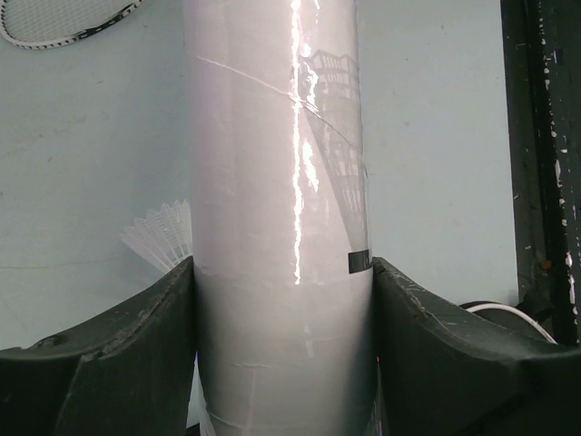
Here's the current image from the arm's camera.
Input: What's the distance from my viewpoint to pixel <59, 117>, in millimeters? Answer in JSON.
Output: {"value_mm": 440}
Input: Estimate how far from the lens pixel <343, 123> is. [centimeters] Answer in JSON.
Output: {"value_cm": 11.6}
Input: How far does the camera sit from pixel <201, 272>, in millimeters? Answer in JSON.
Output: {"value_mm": 119}
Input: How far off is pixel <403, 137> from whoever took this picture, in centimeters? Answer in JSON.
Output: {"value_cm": 35.6}
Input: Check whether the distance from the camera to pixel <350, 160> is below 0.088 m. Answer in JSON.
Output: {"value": false}
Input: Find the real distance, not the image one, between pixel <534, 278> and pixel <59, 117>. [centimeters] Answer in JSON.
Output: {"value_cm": 49.8}
